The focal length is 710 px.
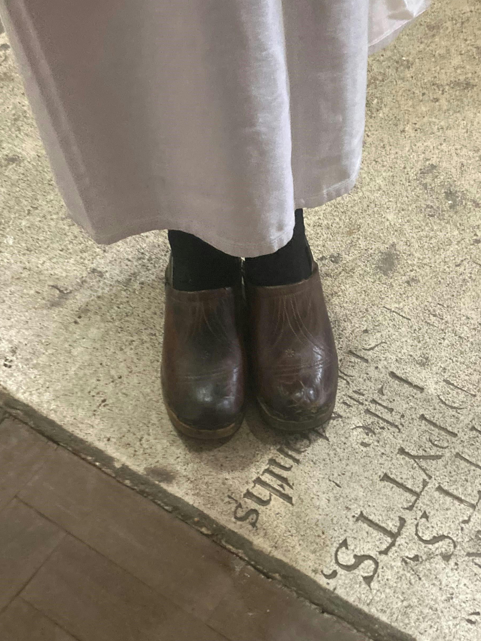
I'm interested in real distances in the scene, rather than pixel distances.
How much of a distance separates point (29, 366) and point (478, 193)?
737 millimetres

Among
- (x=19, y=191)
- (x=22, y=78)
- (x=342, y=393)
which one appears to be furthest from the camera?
(x=19, y=191)

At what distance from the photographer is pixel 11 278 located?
1.09m

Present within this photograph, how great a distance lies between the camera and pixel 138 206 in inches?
28.6

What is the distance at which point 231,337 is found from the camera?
890 mm

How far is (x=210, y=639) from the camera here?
30.6 inches

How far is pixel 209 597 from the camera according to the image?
802 millimetres

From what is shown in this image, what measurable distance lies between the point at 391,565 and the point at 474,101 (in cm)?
84

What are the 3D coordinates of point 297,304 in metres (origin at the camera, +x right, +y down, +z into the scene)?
(0.07, -0.02, 0.88)

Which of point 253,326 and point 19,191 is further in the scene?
point 19,191

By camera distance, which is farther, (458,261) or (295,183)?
(458,261)

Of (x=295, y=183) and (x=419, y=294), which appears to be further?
(x=419, y=294)

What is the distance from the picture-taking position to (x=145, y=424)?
936 millimetres

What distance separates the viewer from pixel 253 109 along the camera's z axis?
22.0 inches

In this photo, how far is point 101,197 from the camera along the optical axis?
0.71 metres

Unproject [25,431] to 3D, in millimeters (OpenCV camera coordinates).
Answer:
(-277, 143, 938)

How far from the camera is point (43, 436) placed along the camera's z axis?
93 centimetres

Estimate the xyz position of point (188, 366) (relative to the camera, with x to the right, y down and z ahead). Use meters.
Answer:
(-0.06, 0.06, 0.88)

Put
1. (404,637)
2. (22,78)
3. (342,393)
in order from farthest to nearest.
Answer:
(342,393) > (404,637) > (22,78)

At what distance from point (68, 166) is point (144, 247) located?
44 cm

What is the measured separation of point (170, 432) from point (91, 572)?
192 mm

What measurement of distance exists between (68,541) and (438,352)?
0.53 m

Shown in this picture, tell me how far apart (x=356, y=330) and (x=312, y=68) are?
466mm
